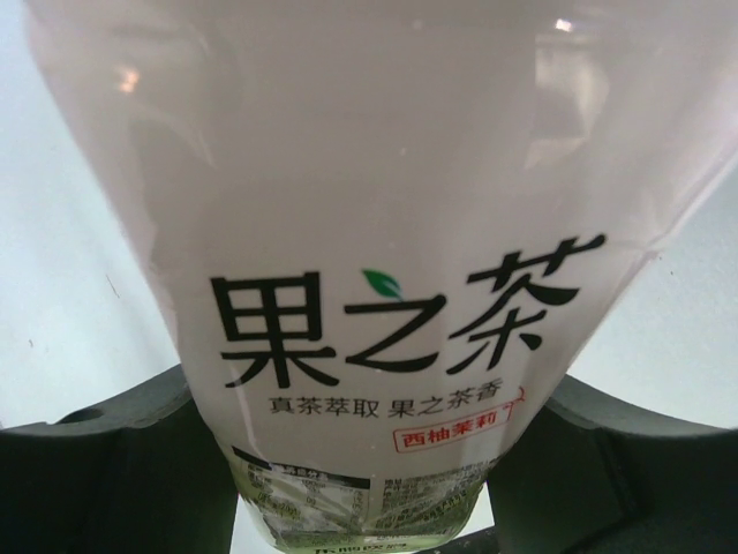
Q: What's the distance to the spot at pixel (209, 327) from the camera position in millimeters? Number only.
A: 63
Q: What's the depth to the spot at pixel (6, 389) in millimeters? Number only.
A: 486
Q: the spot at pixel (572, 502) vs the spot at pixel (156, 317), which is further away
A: spot at pixel (156, 317)
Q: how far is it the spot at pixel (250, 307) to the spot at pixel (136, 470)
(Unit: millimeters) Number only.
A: 30
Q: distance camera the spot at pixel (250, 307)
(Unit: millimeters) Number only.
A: 60
